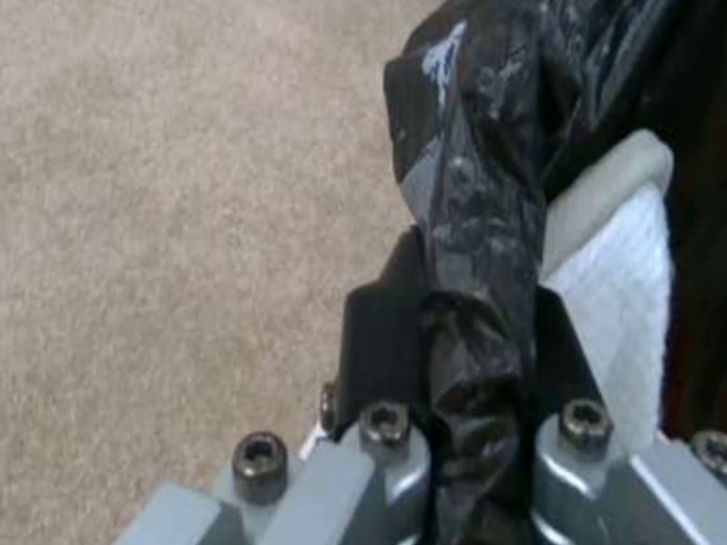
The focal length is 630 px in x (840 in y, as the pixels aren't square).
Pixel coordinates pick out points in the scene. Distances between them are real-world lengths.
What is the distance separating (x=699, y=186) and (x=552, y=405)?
0.360 ft

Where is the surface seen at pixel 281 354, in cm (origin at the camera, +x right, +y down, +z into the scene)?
(-6.6, 5.0, 50.9)

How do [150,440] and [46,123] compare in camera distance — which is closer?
[150,440]

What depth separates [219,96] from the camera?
0.677 metres

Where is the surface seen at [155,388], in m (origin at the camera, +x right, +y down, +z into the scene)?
(-0.155, 0.065, 0.468)

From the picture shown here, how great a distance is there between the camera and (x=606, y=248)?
138 mm

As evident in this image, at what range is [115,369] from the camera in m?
0.470

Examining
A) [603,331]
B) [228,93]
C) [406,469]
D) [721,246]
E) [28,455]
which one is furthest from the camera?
[228,93]

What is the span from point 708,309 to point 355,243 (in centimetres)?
42.7

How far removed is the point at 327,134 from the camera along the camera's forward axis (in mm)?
682

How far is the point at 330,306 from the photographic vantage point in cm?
54.6

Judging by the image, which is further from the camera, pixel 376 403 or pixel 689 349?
pixel 689 349

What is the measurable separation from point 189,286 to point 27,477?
16.5cm

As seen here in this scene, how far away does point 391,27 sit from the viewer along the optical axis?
0.835 metres

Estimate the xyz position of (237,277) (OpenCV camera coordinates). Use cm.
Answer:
(-10.9, 0.3, 54.3)

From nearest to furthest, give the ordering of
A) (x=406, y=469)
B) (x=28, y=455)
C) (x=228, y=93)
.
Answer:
(x=406, y=469), (x=28, y=455), (x=228, y=93)

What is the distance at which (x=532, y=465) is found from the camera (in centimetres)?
9.8

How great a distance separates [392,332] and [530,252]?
28 millimetres

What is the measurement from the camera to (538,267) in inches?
4.55

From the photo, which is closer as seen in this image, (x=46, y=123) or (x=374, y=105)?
(x=46, y=123)

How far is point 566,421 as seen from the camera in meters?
0.094

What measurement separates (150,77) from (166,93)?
0.027 metres
